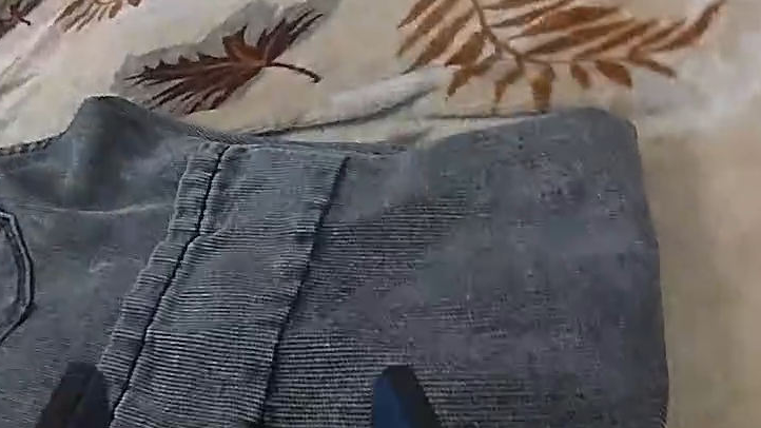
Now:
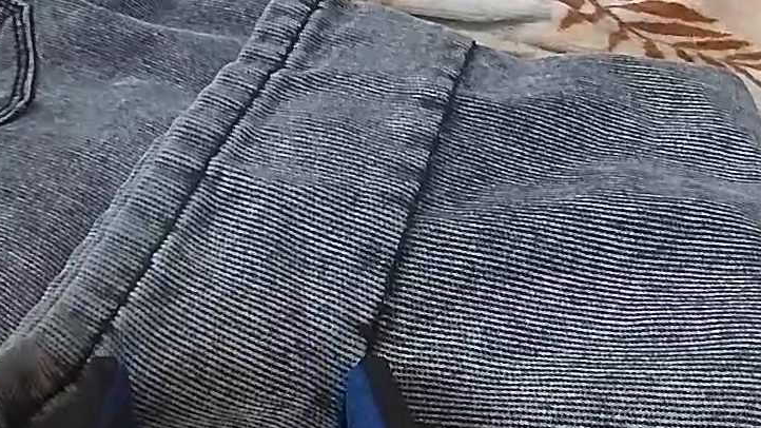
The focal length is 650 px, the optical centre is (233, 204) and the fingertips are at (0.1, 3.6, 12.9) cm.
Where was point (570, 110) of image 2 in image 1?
[421, 208]
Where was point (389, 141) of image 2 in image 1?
[269, 280]
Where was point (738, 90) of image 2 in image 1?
[594, 124]
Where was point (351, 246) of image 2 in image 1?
[240, 367]
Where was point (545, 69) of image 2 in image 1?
[409, 165]
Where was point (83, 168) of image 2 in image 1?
[72, 354]
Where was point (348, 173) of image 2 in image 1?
[238, 313]
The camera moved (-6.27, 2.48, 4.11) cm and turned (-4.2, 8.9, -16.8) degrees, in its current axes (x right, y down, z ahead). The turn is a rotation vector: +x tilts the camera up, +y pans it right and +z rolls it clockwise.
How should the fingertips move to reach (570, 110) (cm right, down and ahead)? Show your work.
Match in image 1: (421, 208)
Lens distortion: too large to triangulate
Depth by eye ≈ 15.5 cm
Right of the camera ≈ 9.0 cm
Down from the camera ≈ -2.5 cm
Offset = (right, down, depth) − fingertips = (9.0, -2.5, 15.5) − (0.1, 3.6, 12.9) = (8.9, -6.1, 2.6) cm
Is that point where the fingertips would close? no
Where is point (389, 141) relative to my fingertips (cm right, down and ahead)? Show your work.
Match in image 1: (269, 280)
Lens distortion: small
With the camera's turn undone = (269, 280) rotated by (4.2, -8.9, 16.8) degrees = (153, 225)
Shift in x = 153 − 389 = -236 px
Pixels from centre = 153 − 233 = -80 px
Depth = (focal length × move right − pixels from centre × move ahead) ÷ shift = (650 × (-6.27) − (-80) × 4.11) ÷ (-236) = (-4075.5 − (-328.8)) ÷ (-236) = -3746.7 ÷ (-236) = 15.9 cm
Right of the camera = (x − centre x) × depth ÷ focal length = (389 − 233) × 15.9 ÷ 650 = 3.8 cm
Down from the camera = (y − centre y) × depth ÷ focal length = (141 − 204) × 15.9 ÷ 650 = -1.5 cm
Offset = (right, down, depth) − fingertips = (3.8, -1.5, 15.9) − (0.1, 3.6, 12.9) = (3.7, -5.1, 3.0) cm
Is that point where the fingertips would close? no
